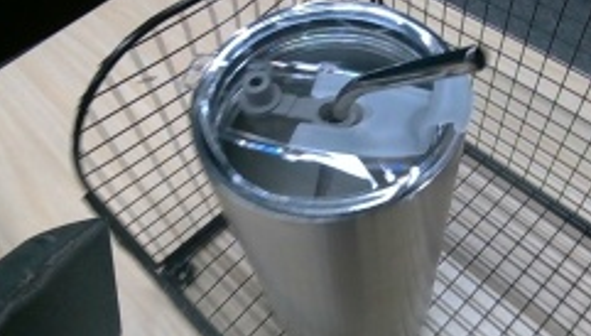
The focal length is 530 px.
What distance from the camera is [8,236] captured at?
36.5 cm

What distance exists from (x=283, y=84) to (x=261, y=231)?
5.1 cm

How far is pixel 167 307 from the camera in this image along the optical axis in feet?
1.05

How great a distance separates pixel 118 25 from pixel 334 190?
382 mm

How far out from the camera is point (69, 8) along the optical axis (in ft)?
3.40

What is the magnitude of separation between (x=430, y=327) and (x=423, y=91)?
0.555 feet

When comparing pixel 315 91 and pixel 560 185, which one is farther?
pixel 560 185

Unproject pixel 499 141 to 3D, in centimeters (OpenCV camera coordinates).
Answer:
(13.9, -1.8, 35.6)

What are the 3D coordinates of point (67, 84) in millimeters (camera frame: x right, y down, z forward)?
(-182, -66, 441)

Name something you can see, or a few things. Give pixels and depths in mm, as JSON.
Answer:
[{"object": "steel tumbler", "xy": [329, 182], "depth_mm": 153}]

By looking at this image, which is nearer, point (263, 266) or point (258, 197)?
point (258, 197)

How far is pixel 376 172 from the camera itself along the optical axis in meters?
0.15

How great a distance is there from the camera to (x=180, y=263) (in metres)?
0.33

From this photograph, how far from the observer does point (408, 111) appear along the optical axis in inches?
6.46

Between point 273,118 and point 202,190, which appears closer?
point 273,118

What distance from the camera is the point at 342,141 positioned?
16.1 cm

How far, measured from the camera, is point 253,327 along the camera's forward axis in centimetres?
30.1

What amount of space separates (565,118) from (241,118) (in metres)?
0.28
